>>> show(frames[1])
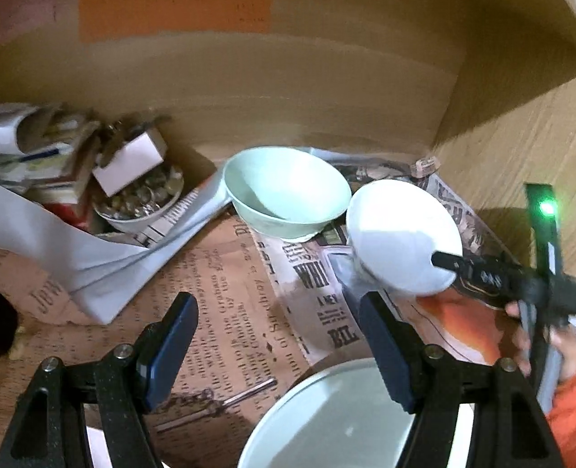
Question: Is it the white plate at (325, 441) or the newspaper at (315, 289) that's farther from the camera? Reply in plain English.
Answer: Of the white plate at (325, 441) and the newspaper at (315, 289), the one with the larger depth is the newspaper.

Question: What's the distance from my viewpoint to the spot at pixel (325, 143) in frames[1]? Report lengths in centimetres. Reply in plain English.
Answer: The z-distance from the camera to the spot at pixel (325, 143) in frames[1] is 38.4 cm.

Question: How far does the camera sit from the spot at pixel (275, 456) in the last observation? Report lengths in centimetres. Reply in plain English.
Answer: The distance from the camera to the spot at pixel (275, 456) in the last observation comes out to 14.4 cm.

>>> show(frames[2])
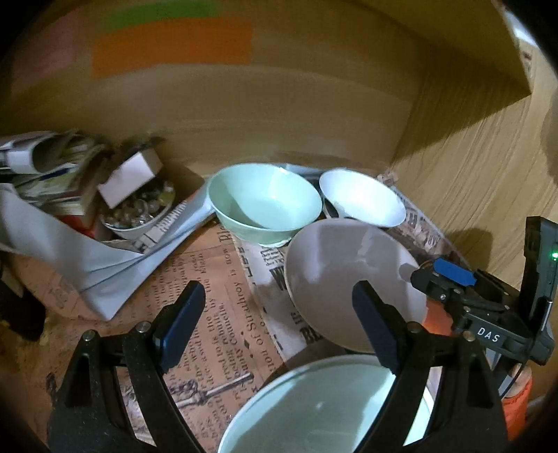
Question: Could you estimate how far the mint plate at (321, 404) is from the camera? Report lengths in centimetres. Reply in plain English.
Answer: From the viewpoint of this photo, the mint plate at (321, 404) is 13.6 cm away.

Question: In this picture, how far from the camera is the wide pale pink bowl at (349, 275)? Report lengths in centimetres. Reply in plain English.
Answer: Measured from the camera, the wide pale pink bowl at (349, 275) is 24.8 cm away.

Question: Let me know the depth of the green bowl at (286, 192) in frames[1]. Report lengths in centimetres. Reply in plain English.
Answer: Measured from the camera, the green bowl at (286, 192) in frames[1] is 36.0 cm away.

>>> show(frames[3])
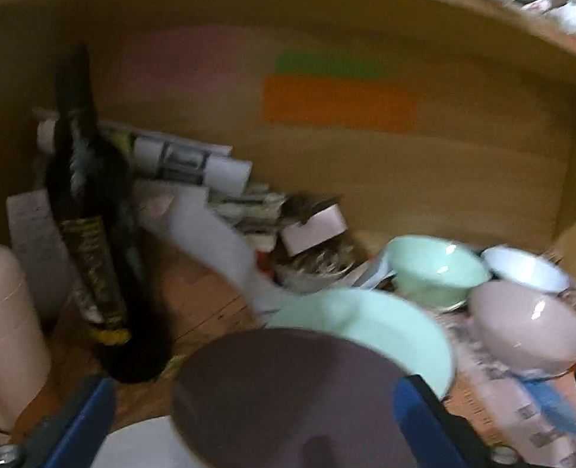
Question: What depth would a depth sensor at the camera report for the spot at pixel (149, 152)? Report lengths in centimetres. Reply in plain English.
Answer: The picture puts the spot at pixel (149, 152) at a depth of 32.4 cm.

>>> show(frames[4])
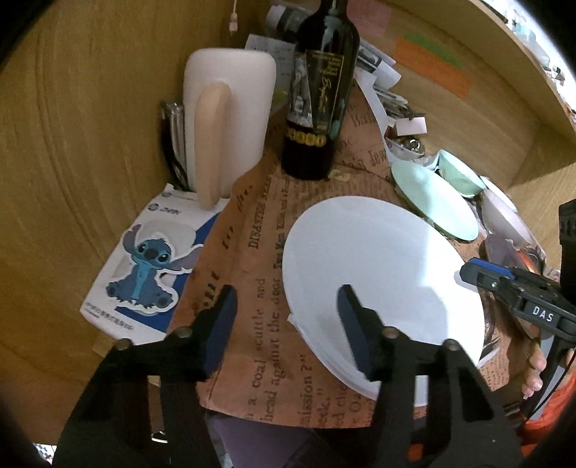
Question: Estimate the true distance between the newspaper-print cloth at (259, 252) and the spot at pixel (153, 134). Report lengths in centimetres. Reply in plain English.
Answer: In the real scene, the newspaper-print cloth at (259, 252) and the spot at pixel (153, 134) are separated by 13.7 cm, point to point.

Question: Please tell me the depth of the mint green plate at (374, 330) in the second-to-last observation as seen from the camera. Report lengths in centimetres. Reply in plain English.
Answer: The mint green plate at (374, 330) in the second-to-last observation is at a depth of 38.3 cm.

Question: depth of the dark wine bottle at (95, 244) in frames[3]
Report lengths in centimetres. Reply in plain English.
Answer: The dark wine bottle at (95, 244) in frames[3] is at a depth of 24.0 cm.

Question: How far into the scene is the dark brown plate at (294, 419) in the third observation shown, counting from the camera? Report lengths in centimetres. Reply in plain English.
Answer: Looking through the camera, the dark brown plate at (294, 419) in the third observation shown is about 23.7 cm away.

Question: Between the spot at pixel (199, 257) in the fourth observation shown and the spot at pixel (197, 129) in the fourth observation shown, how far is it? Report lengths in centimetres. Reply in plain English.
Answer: The Euclidean distance from the spot at pixel (197, 129) in the fourth observation shown to the spot at pixel (199, 257) in the fourth observation shown measures 8.3 cm.

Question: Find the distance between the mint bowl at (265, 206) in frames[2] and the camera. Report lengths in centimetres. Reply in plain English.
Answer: The mint bowl at (265, 206) in frames[2] has a depth from the camera of 31.7 cm.

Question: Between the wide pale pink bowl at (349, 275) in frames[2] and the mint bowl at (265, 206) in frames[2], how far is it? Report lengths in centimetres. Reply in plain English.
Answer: As the crow flies, the mint bowl at (265, 206) in frames[2] to the wide pale pink bowl at (349, 275) in frames[2] is 15.6 cm.

